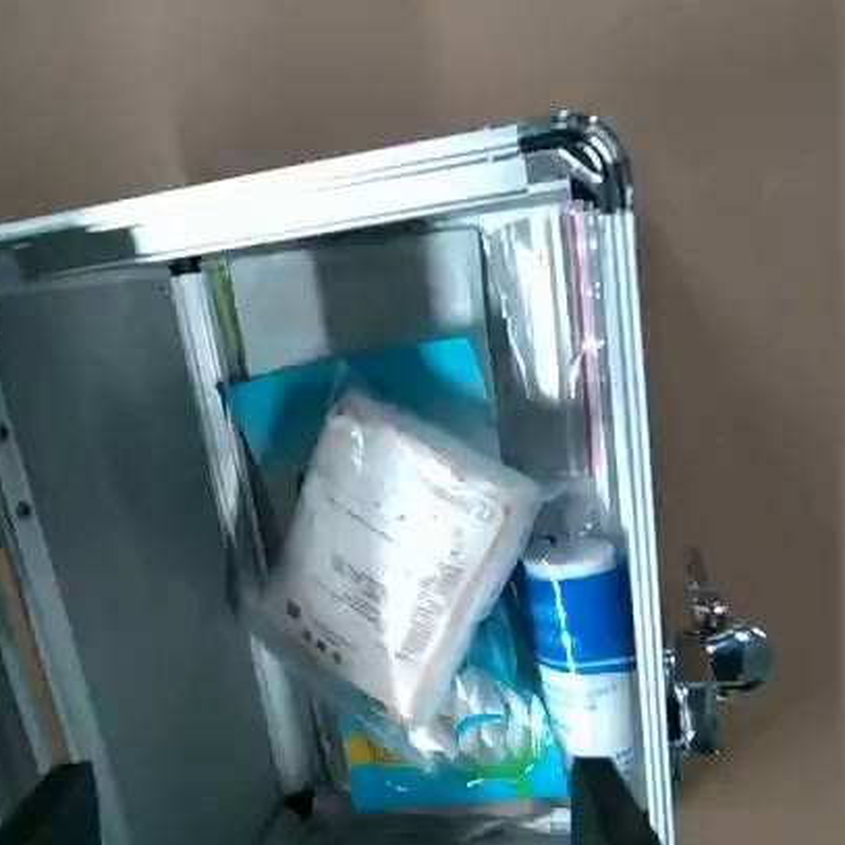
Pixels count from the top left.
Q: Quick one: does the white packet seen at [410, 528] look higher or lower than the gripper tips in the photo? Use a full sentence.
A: In the photo, the white packet seen at [410, 528] appears higher than the gripper tips.
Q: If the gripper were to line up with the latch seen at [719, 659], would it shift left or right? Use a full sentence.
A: The lateral correction needed for the latch seen at [719, 659] is to the right.
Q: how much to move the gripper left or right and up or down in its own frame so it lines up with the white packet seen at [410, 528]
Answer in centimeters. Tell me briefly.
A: Shift 1.6 cm right and 2.8 cm up.
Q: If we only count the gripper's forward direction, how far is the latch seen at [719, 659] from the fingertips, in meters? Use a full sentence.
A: The fingertips would draw even with the latch seen at [719, 659] after a forward move of 0.035 m.
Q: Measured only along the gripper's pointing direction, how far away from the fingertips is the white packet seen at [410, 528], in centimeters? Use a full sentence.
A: Ignoring sideways offset, the white packet seen at [410, 528] is ahead of the fingertips along the tool axis by 11.2 cm.
